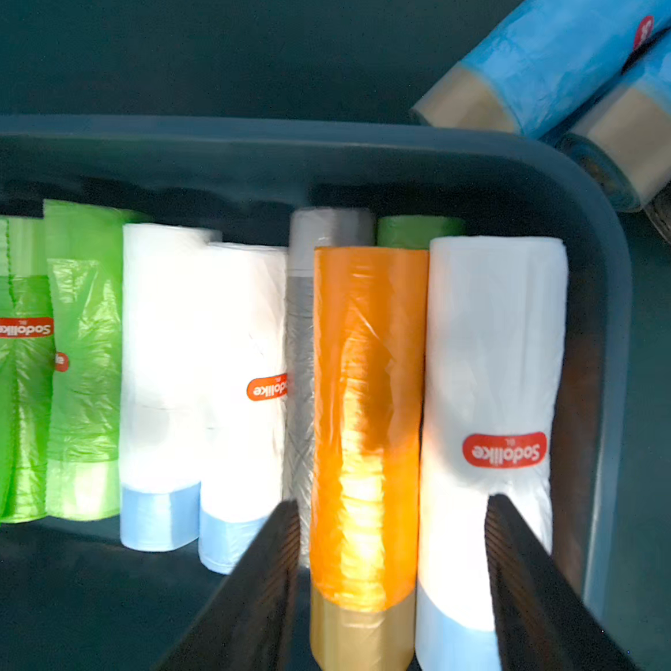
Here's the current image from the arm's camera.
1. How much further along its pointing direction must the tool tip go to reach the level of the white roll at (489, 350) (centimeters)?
4.3 cm
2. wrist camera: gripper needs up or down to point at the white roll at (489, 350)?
Up
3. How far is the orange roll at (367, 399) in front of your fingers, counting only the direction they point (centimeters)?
4.7 cm
